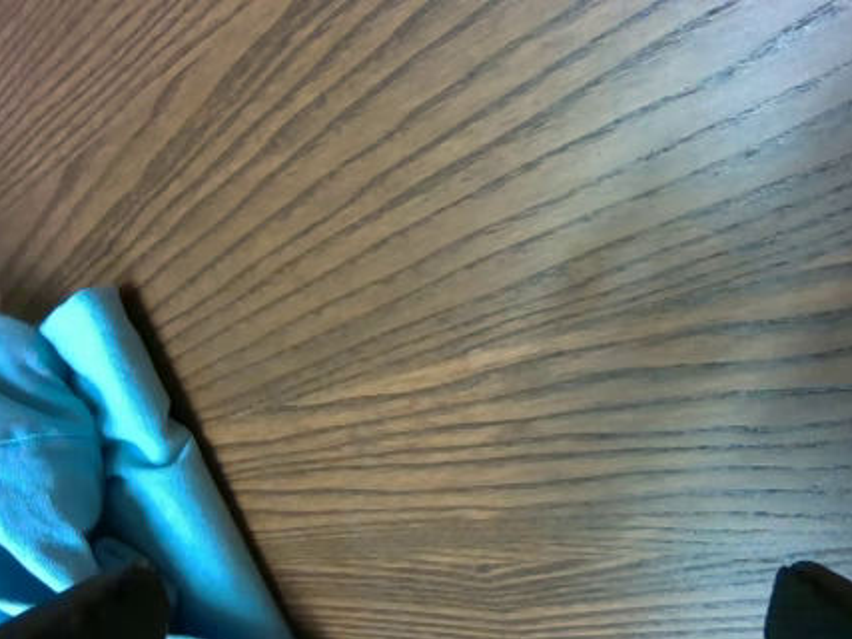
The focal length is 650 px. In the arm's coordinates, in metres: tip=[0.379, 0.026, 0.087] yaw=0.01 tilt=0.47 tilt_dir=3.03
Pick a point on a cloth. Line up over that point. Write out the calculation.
Cloth: pixel (66, 480)
Where the gripper would land: (631, 371)
Error right in the picture: about -0.200 m
Error up in the picture: about -0.068 m
Picture right, in the arm's axes = (cos(yaw), sin(yaw)) = (cos(0.01), sin(0.01)) = (1.000, 0.010)
Picture up, in the arm's axes = (-sin(yaw), cos(yaw)) = (-0.010, 1.000)
Move = error right * picture right + error up * picture up = -0.200 * (1.000, 0.010) + (-0.068) * (-0.010, 1.000) = (-0.199, -0.070) m
New position = tip + move = (0.379, 0.026) + (-0.199, -0.070) = (0.180, -0.044) m
Distance to move = sqrt((-0.199)^2 + (-0.070)^2) = 0.211 m
Already lined up (within 0.02 m)? 0.211 >= 0.02, so no
